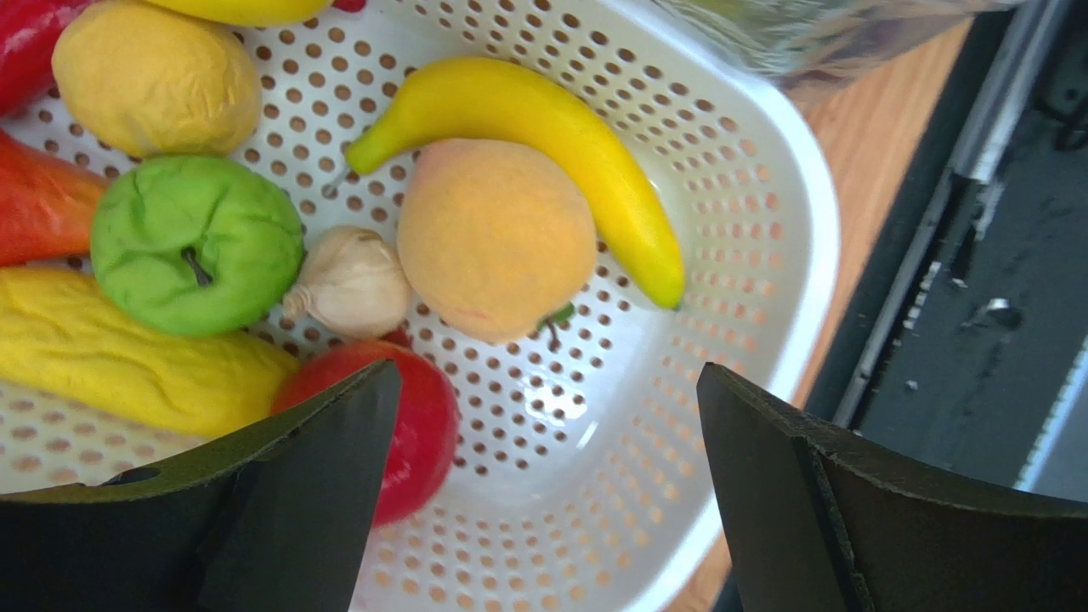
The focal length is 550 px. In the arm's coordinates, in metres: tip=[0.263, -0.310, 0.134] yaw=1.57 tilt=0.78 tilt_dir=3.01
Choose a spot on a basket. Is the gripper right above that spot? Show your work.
Basket: at (568, 524)
Where the gripper would land: (528, 340)
Gap right in the image: about 0.022 m
Gap up in the image: about -0.095 m
Image right, in the arm's axes = (cos(yaw), sin(yaw)) = (cos(1.57), sin(1.57)) = (0.001, 1.000)
Image up, in the arm's axes = (-sin(yaw), cos(yaw)) = (-1.000, 0.001)
Move = gap right * image right + gap up * image up = 0.022 * (0.001, 1.000) + (-0.095) * (-1.000, 0.001) = (0.095, 0.022) m
Target = tip + move = (0.263, -0.310) + (0.095, 0.022) = (0.358, -0.288) m
Distance to move = sqrt(0.095^2 + 0.022^2) = 0.098 m
Lined up (within 0.02 m)? 0.098 >= 0.02, so no
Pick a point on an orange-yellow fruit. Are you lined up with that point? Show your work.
Orange-yellow fruit: at (496, 240)
Where the gripper would land: (528, 340)
Gap right in the image: about -0.012 m
Gap up in the image: about 0.038 m
Image right, in the arm's axes = (cos(yaw), sin(yaw)) = (cos(1.57), sin(1.57)) = (0.001, 1.000)
Image up, in the arm's axes = (-sin(yaw), cos(yaw)) = (-1.000, 0.001)
Move = gap right * image right + gap up * image up = -0.012 * (0.001, 1.000) + 0.038 * (-1.000, 0.001) = (-0.038, -0.012) m
Target = tip + move = (0.263, -0.310) + (-0.038, -0.012) = (0.225, -0.322) m
Distance to move = sqrt((-0.038)^2 + (-0.012)^2) = 0.040 m
Lined up (within 0.02 m)? 0.040 >= 0.02, so no
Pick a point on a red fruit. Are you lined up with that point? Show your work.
Red fruit: at (425, 436)
Where the gripper would land: (528, 340)
Gap right in the image: about -0.039 m
Gap up in the image: about -0.035 m
Image right, in the arm's axes = (cos(yaw), sin(yaw)) = (cos(1.57), sin(1.57)) = (0.001, 1.000)
Image up, in the arm's axes = (-sin(yaw), cos(yaw)) = (-1.000, 0.001)
Move = gap right * image right + gap up * image up = -0.039 * (0.001, 1.000) + (-0.035) * (-1.000, 0.001) = (0.035, -0.039) m
Target = tip + move = (0.263, -0.310) + (0.035, -0.039) = (0.298, -0.349) m
Distance to move = sqrt(0.035^2 + (-0.039)^2) = 0.052 m
Lined up (within 0.02 m)? 0.052 >= 0.02, so no
